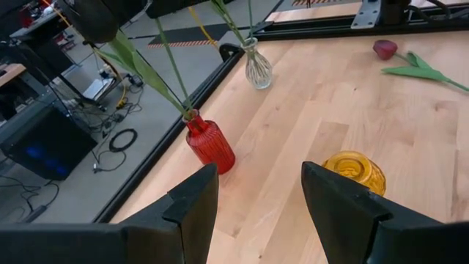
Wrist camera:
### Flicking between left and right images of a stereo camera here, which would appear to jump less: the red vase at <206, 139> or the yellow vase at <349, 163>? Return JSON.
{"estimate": "the red vase"}

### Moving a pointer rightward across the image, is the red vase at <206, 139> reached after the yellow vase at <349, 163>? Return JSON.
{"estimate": "no"}

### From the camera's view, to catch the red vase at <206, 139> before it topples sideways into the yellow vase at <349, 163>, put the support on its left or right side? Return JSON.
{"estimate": "right"}

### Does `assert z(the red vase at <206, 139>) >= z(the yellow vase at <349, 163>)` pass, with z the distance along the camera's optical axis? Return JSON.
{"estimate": "yes"}

